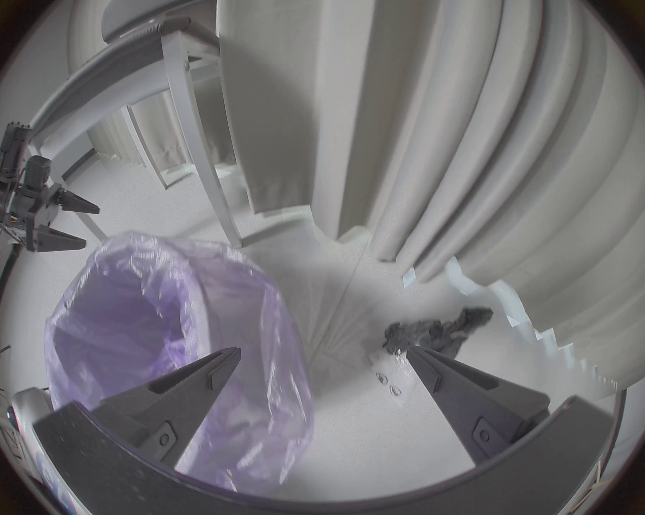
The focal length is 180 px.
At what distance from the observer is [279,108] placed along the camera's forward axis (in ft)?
0.893

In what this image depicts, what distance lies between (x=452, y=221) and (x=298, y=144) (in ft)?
1.075

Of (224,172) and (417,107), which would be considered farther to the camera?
(224,172)

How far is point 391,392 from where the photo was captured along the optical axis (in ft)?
0.809

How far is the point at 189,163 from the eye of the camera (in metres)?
0.619

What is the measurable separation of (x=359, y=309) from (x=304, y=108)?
0.409 meters

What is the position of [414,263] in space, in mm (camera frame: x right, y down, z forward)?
(188, 13, 344)

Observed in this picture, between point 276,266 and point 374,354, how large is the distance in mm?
269

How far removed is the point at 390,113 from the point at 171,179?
0.824m

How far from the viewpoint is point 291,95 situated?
25.7 cm

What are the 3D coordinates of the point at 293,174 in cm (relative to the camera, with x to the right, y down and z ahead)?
(-6.8, -19.7, 40.1)

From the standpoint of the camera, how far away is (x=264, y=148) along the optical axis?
332mm

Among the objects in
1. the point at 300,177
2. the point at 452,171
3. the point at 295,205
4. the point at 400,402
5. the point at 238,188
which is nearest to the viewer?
the point at 452,171

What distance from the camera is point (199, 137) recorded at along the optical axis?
0.202 m

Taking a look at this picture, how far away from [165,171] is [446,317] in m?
1.152

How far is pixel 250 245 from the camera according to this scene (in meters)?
0.427

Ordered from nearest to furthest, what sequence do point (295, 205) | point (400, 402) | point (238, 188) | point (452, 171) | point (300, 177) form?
point (452, 171), point (400, 402), point (300, 177), point (295, 205), point (238, 188)

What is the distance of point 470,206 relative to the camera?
0.203m

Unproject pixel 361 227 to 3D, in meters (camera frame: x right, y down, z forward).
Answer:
(0.105, -0.081, 0.479)

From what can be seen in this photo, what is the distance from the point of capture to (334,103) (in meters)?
0.216

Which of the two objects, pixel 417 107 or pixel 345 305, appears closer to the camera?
pixel 417 107

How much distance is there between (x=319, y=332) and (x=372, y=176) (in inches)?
12.36

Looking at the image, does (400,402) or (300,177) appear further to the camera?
(300,177)
